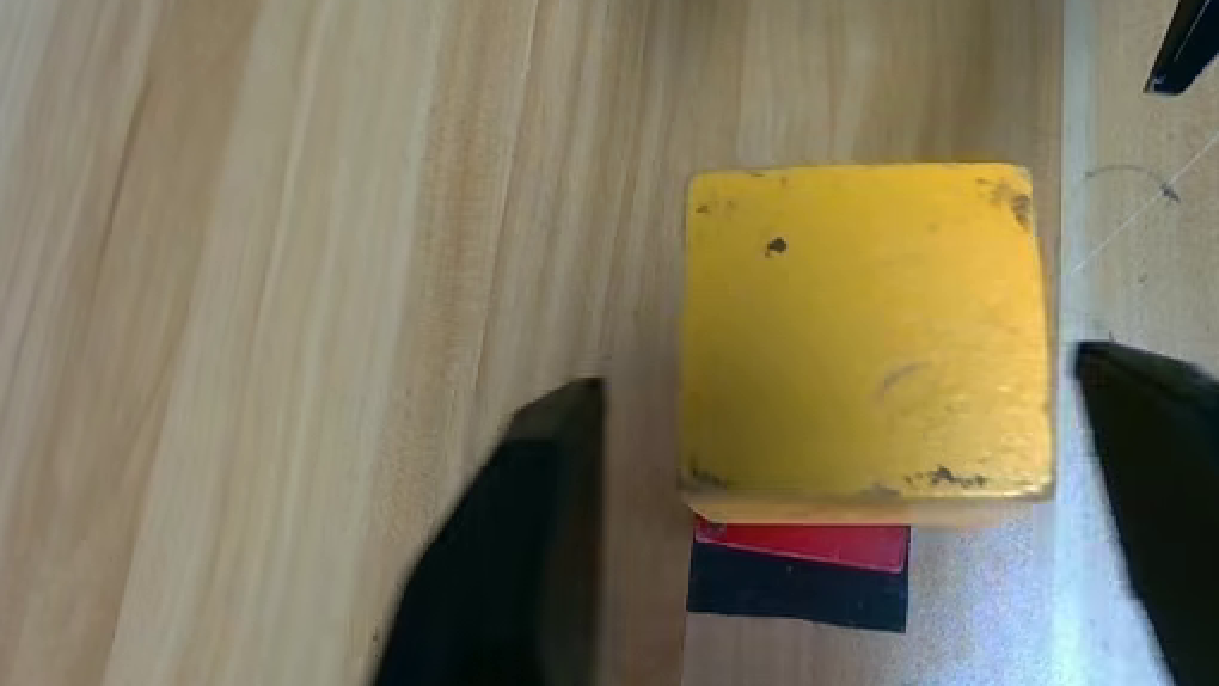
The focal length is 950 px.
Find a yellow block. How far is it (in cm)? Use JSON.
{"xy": [866, 364], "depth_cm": 9.9}
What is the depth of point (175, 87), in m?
0.257
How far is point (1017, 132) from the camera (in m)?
0.232
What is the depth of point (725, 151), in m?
0.238
